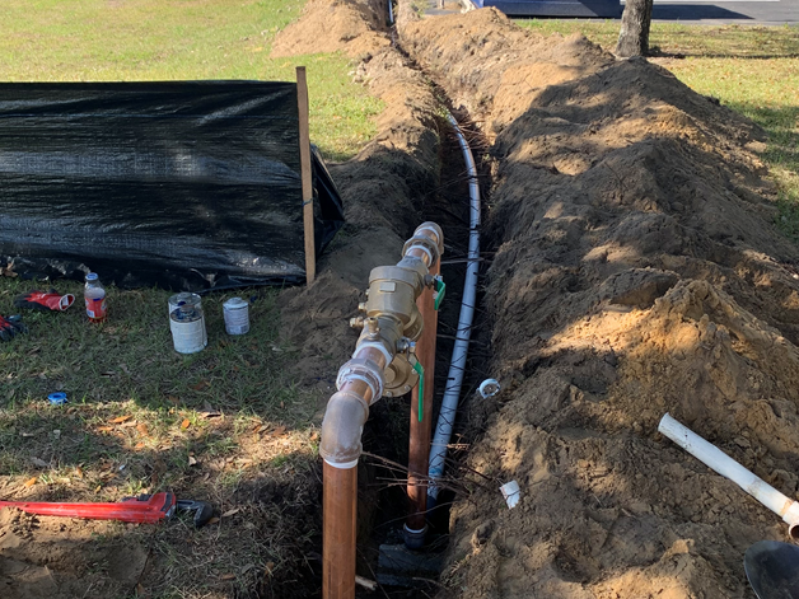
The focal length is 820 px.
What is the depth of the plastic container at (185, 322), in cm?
493.4
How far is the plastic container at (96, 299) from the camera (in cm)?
530.9
